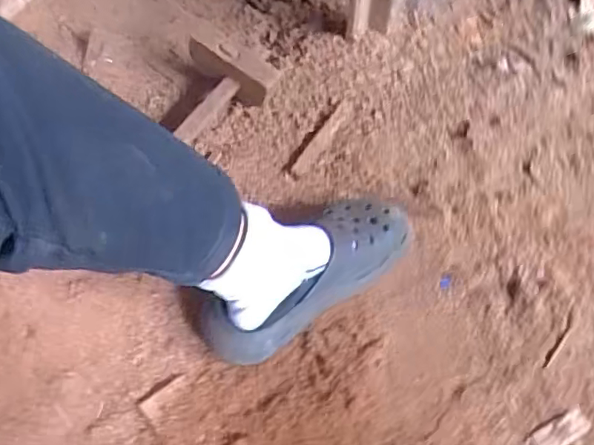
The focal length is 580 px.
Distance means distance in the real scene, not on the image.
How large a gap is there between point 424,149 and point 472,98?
117 millimetres

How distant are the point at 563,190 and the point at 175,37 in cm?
60.8

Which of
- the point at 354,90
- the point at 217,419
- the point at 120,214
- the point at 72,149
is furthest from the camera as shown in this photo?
the point at 354,90

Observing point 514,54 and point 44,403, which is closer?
point 44,403

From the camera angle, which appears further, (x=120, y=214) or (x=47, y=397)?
(x=47, y=397)

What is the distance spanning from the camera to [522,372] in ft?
2.048

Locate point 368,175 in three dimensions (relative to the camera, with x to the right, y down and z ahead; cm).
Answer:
(9.4, -6.1, 75.9)

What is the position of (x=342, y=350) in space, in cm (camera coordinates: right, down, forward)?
(4.8, 13.5, 61.6)

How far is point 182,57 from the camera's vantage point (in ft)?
2.866

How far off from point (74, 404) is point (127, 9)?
2.194ft

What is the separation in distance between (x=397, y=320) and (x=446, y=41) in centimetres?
49.3

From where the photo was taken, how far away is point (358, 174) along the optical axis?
29.84 inches

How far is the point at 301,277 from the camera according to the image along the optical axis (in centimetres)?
57.3

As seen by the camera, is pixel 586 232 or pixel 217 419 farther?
pixel 586 232

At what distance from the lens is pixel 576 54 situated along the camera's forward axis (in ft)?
2.923

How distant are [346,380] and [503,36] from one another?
25.05 inches

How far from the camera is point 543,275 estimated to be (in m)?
0.690

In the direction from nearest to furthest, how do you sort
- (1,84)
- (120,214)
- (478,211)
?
(1,84) < (120,214) < (478,211)

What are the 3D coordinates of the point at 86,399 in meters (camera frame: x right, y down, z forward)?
(-0.211, 0.178, 0.586)

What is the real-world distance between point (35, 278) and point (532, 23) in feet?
2.732

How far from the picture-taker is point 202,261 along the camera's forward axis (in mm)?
467

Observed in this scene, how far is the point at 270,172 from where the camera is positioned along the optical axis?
0.758m

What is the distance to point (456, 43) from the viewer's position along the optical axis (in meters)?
0.919
